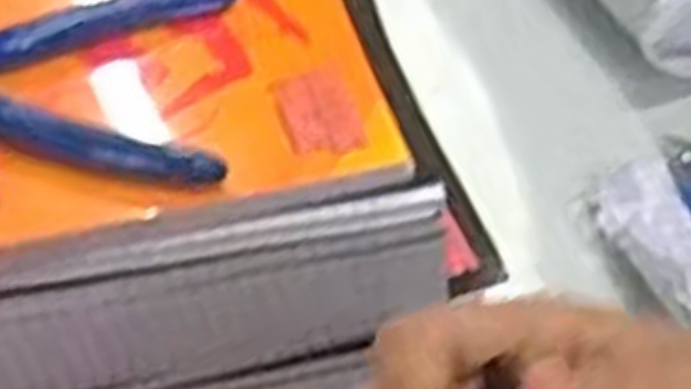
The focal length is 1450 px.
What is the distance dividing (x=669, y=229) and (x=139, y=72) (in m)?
0.231

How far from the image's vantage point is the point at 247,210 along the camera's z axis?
0.439 meters

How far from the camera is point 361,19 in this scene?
0.506 m

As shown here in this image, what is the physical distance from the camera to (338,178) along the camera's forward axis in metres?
0.440

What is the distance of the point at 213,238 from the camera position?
0.442 m

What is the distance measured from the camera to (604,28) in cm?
65.3

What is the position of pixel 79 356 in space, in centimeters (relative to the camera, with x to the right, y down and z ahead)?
(-8.3, 5.0, 45.9)

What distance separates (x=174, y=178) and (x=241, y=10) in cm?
7.7

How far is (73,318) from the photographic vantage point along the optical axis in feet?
1.478

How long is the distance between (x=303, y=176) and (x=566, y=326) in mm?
117

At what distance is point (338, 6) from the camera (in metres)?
0.494

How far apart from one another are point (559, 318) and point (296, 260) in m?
0.120

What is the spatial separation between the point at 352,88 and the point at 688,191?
0.629 ft

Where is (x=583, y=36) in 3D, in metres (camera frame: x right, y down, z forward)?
(0.110, -0.073, 0.661)

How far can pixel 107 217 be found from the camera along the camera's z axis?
0.432 metres

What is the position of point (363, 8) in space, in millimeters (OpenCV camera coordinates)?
(6, -66, 511)

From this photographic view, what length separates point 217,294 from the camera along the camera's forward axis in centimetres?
45.4

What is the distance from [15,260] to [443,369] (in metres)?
0.156
